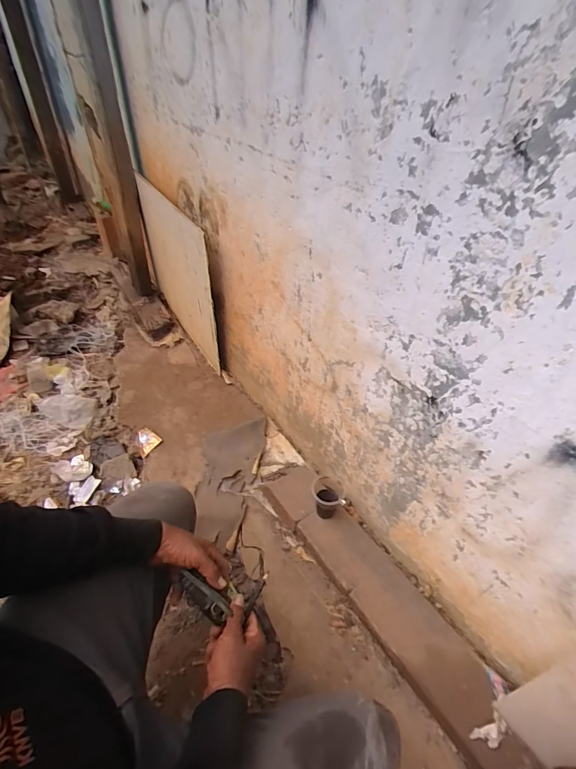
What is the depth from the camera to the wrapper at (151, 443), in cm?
105.6
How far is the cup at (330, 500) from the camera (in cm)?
80.9
